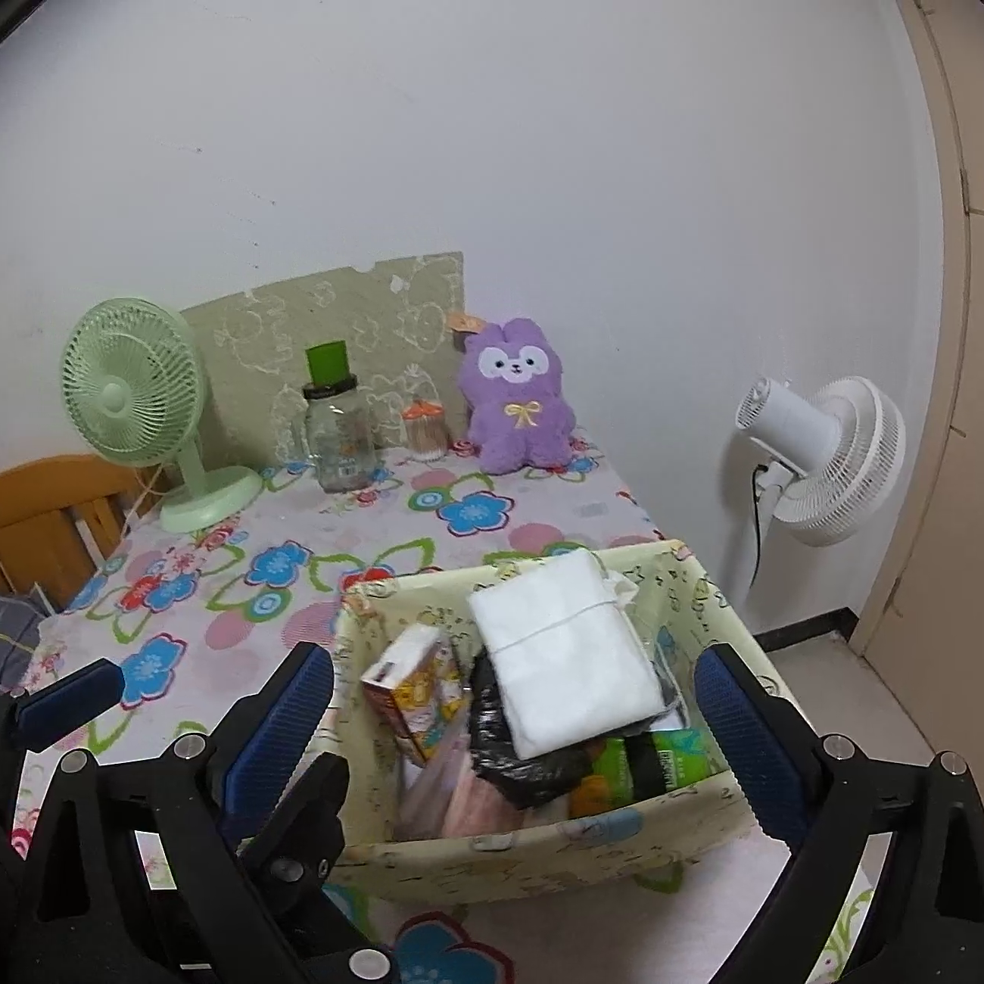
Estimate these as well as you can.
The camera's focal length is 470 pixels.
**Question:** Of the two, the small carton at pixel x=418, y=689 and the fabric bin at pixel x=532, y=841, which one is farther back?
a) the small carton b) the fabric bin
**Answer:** a

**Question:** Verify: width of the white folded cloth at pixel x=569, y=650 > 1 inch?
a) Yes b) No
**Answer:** a

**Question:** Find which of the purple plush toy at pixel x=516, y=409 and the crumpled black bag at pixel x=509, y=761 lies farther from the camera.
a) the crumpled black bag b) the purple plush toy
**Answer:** b

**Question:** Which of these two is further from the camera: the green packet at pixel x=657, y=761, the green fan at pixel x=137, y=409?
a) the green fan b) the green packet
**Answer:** a

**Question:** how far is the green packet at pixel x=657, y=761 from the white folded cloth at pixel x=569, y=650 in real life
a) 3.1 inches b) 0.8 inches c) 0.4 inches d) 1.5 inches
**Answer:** a

